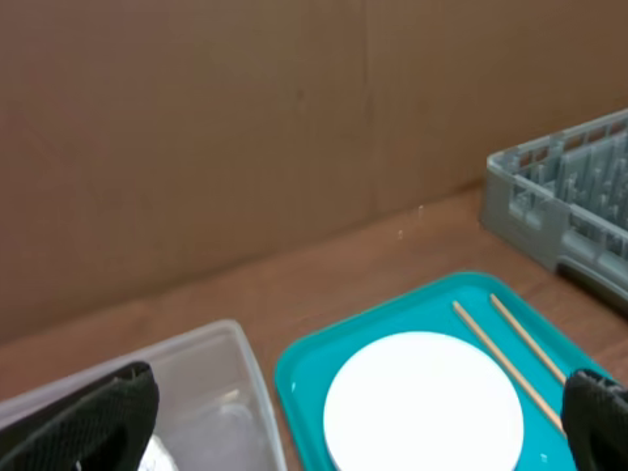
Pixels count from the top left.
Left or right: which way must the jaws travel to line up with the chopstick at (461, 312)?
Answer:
Right!
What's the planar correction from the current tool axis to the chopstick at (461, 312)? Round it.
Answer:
You'd move 12 centimeters to the right and 24 centimeters down.
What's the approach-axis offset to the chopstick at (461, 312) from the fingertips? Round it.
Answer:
36 centimeters forward.
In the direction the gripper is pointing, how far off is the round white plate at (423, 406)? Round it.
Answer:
24 centimeters in the pointing direction.
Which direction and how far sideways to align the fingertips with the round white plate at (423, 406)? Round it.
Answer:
Should be 6 centimeters to the right.
